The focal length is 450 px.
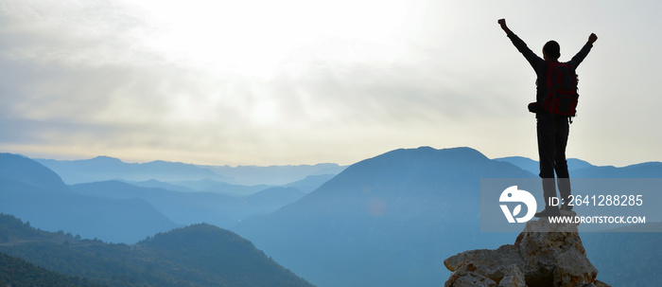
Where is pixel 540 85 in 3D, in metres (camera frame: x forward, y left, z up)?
(11.58, -5.45, 1.50)

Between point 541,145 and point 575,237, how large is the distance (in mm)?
2578

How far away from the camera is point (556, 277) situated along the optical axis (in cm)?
1120

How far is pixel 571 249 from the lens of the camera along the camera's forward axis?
37.3 feet

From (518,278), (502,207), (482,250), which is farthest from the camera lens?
(502,207)

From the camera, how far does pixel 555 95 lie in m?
11.2

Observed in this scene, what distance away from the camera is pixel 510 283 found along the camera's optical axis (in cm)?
1002

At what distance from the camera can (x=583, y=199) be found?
785 inches

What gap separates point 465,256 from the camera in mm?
13211

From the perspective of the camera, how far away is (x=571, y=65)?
11.5 metres

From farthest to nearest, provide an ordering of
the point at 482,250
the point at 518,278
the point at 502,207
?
the point at 502,207 > the point at 482,250 > the point at 518,278

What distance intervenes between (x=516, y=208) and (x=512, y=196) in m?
0.72

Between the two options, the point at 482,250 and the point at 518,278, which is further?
the point at 482,250

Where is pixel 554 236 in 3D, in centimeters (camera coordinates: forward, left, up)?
(1162, -584, -242)

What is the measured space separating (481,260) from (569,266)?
2.24 metres

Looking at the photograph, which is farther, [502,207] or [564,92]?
[502,207]

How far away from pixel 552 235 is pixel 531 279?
1280 mm

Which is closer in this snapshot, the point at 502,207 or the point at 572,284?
the point at 572,284

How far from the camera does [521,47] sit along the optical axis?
11609 mm

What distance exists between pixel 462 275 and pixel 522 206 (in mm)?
4779

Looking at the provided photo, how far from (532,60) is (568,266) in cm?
524

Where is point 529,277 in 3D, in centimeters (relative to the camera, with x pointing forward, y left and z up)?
(1159, -516, -347)

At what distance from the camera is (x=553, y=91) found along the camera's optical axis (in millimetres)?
11234
